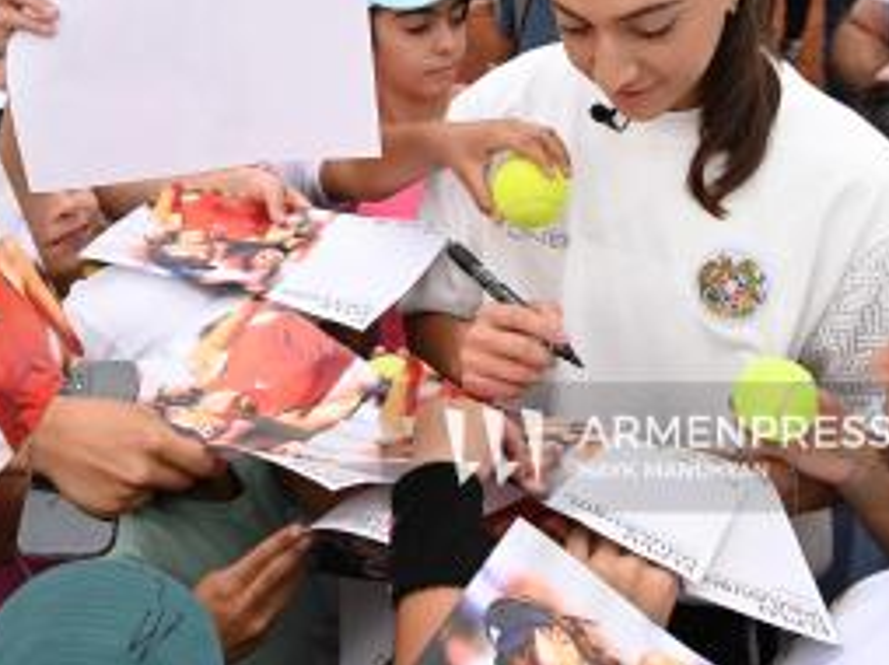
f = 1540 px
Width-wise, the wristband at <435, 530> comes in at 8.0 cm.
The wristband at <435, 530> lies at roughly 98.8 cm from the camera.
